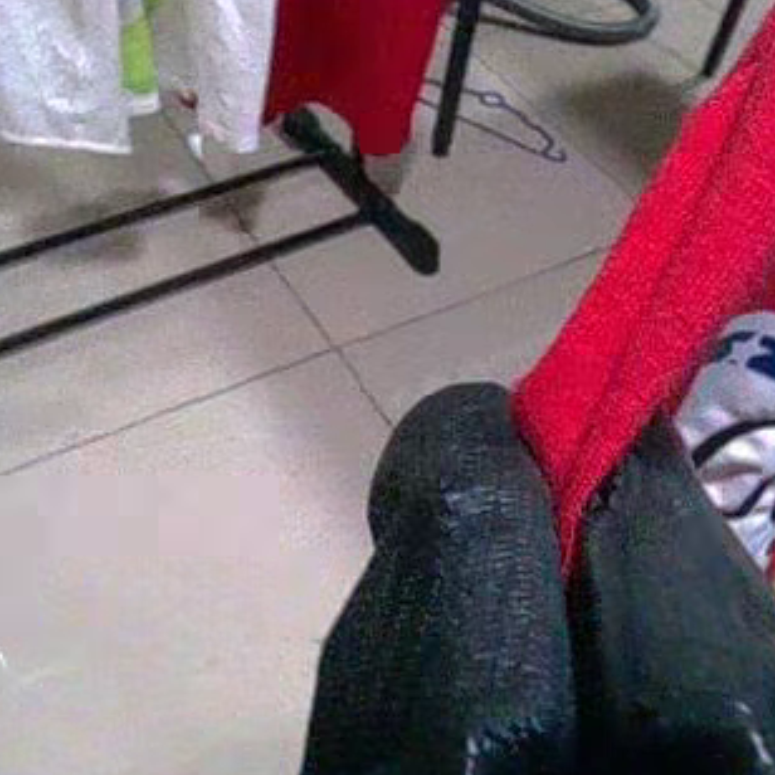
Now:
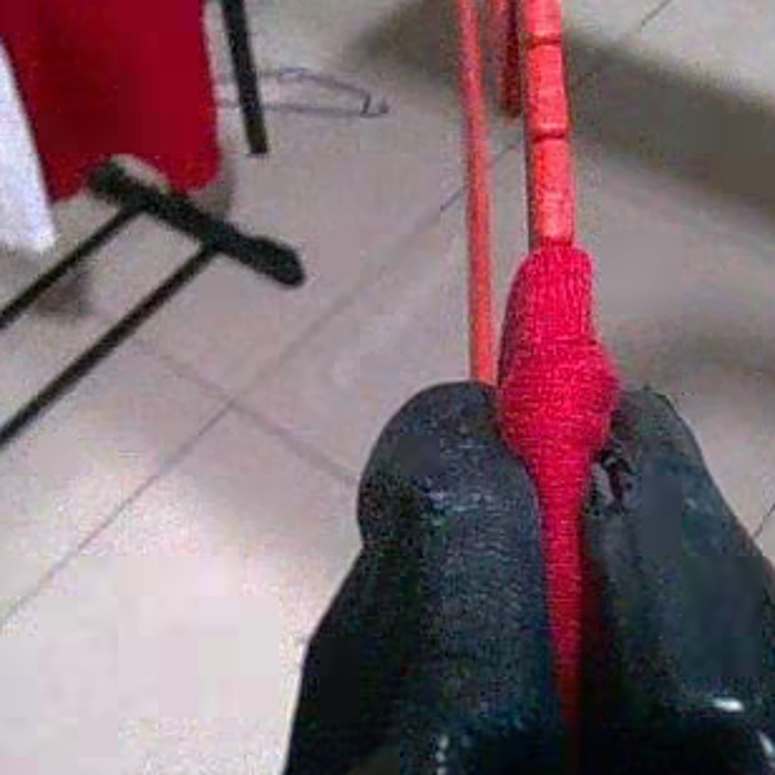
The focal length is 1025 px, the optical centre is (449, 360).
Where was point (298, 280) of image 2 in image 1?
[430, 271]
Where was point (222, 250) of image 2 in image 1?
[375, 220]
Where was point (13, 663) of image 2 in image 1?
[69, 484]
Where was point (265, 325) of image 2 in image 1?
[386, 297]
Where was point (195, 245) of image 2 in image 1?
[353, 208]
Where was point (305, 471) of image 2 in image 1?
[373, 427]
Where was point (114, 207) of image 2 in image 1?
[297, 151]
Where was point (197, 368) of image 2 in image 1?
[317, 308]
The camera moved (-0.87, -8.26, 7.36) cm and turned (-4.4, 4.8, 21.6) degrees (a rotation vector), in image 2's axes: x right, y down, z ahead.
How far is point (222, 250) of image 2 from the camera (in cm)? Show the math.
In image 1: (375, 220)
Lens distortion: small
Corrected for the turn = (375, 220) rotated by (4.4, -4.8, -21.6) degrees = (226, 193)
Disparity in y = 193 − 250 = -57 px
Pixels from centre = 193 − 360 = -167 px
Depth = (focal length × move down − pixels from centre × move ahead) / disparity = (1025 × (-8.26) − (-167) × 7.36) / (-57) = (-8466.5 − (-1229.12)) / (-57) = -7237.38 / (-57) = 127.0 cm
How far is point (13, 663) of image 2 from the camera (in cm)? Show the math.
In image 1: (69, 484)
Lens distortion: small
Corrected for the turn = (69, 484) rotated by (4.4, -4.8, -21.6) degrees = (35, 559)
Disparity in y = 559 − 663 = -104 px
Pixels from centre = 559 − 360 = 199 px
Depth = (focal length × move down − pixels from centre × move ahead) / disparity = (1025 × (-8.26) − 199 × 7.36) / (-104) = (-8466.5 − 1464.64) / (-104) = -9931.14 / (-104) = 95.5 cm
